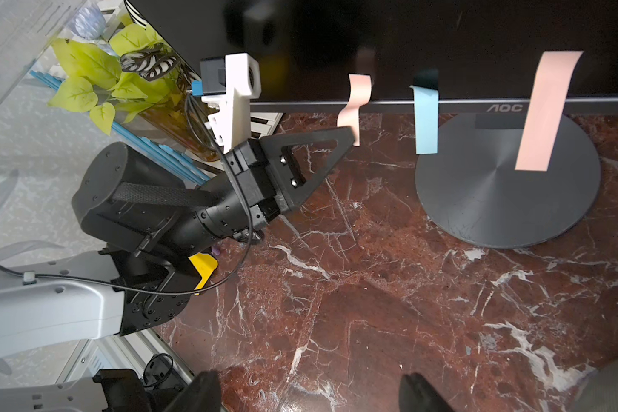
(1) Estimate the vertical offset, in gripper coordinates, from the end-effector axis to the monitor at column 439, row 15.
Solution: 11.5 cm up.
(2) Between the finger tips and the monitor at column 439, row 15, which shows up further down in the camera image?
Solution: The finger tips.
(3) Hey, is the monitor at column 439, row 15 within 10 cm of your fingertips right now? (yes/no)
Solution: No.
